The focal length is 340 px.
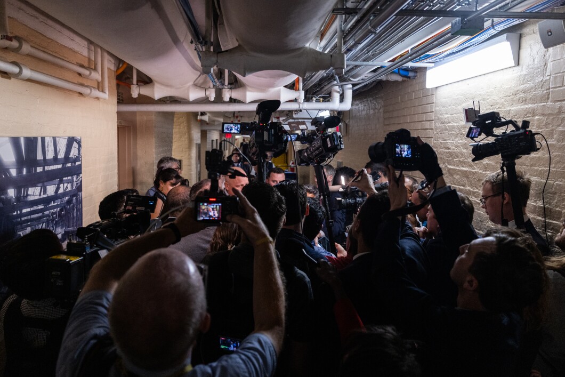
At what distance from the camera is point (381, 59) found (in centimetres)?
385

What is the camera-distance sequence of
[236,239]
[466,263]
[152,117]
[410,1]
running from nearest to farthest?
[466,263] → [236,239] → [410,1] → [152,117]

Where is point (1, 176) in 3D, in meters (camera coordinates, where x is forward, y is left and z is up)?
(2.37, 1.97, 0.08)

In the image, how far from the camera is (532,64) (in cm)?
274

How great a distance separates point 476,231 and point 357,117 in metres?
4.26

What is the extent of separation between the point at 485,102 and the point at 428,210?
5.09ft

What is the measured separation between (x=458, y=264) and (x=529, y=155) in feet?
6.57

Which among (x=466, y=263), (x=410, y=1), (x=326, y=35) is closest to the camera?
(x=466, y=263)

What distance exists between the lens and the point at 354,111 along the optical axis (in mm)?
7520

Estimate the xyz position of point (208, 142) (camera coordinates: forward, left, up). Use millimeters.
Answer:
(13023, 2851, 1791)

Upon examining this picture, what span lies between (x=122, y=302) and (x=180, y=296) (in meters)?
0.13

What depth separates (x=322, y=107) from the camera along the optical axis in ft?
19.1

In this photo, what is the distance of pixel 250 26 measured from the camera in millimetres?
2031

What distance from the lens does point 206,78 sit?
4848 millimetres

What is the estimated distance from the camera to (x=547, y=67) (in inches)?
102

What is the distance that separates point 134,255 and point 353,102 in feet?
23.4

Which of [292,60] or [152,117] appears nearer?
[292,60]

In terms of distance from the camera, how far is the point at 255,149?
2625 mm

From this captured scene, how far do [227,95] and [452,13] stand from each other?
3394 mm

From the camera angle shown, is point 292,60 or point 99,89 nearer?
point 292,60

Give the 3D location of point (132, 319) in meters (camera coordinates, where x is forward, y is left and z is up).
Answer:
(0.74, 0.33, -0.29)

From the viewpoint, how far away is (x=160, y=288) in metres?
0.75

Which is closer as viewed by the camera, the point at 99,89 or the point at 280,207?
the point at 280,207
